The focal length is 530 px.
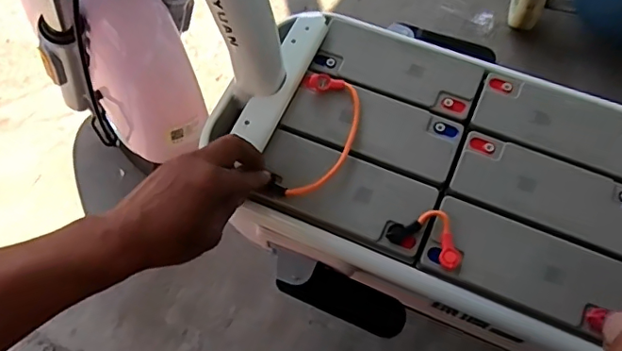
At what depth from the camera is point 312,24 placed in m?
0.547

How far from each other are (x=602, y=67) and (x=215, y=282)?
746mm

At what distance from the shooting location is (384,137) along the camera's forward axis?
50.0 cm

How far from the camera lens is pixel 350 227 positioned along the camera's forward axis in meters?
0.473

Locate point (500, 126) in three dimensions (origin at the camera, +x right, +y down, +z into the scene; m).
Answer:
(0.183, -0.047, 0.506)

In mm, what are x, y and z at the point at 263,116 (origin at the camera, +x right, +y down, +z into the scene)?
(-46, -56, 505)

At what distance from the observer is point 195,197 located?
0.397 metres

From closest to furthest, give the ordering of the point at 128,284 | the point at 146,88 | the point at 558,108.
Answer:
1. the point at 558,108
2. the point at 146,88
3. the point at 128,284

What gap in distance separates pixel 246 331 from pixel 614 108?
0.497 m

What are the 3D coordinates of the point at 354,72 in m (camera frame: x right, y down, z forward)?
(0.045, -0.105, 0.537)

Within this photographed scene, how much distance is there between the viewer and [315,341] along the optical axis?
2.217ft

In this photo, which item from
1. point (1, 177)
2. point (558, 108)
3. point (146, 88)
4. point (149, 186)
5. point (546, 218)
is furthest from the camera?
point (1, 177)

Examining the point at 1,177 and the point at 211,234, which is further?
the point at 1,177

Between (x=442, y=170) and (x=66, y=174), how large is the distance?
23.18 inches

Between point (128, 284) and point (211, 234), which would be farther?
point (128, 284)

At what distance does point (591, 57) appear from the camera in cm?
93.0

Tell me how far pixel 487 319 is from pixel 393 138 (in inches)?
7.50

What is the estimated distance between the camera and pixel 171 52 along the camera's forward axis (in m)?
0.585

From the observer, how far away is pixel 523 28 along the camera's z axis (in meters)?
0.940

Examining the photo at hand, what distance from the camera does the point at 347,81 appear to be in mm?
528

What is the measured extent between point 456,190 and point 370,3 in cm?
62.9

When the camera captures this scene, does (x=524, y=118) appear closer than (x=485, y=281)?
Yes

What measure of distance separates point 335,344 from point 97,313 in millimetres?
313
